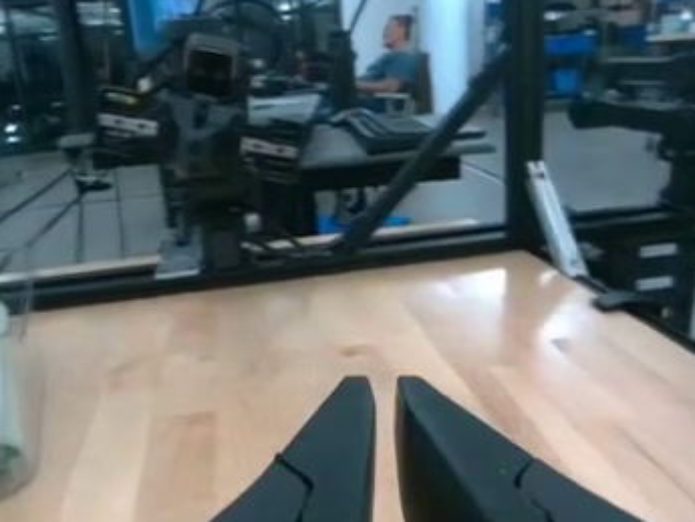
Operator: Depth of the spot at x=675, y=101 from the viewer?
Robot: Somewhere near 30.8 inches.
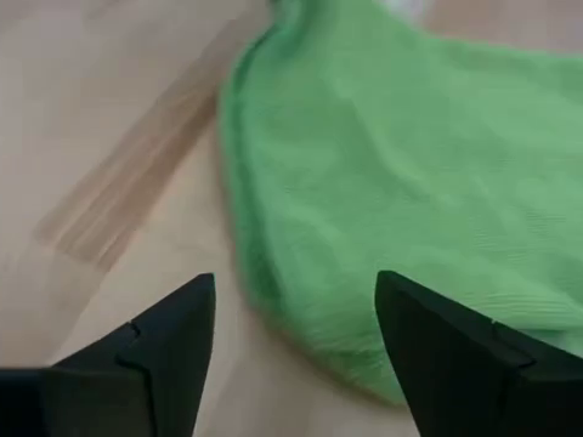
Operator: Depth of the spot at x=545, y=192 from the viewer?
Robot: Somewhere near 8.0 inches.
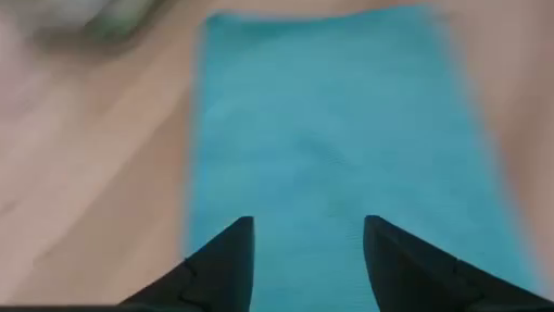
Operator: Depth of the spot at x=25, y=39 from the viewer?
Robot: Somewhere near 13.4 inches.
